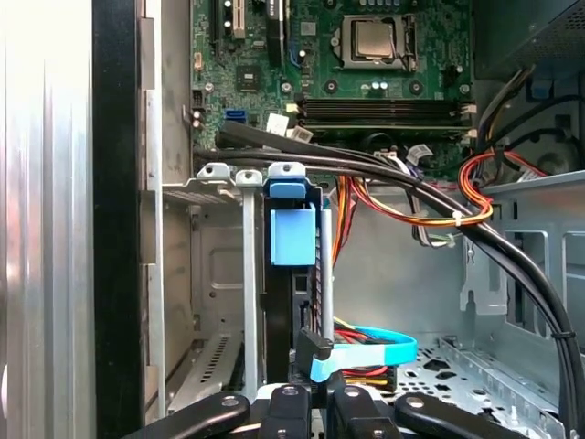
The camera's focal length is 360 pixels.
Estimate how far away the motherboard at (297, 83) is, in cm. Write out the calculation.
Physical size ≈ 24.5 cm
Edges: (192, 83), (472, 83)
Size in pixels = 472 − 192 = 280 px
Depth = focal length × physical size ÷ size in pixels = 360 × 24.5 ÷ 280 = 31.5 cm
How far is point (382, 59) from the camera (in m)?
0.309
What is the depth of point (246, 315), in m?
0.172
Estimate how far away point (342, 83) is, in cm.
31.1
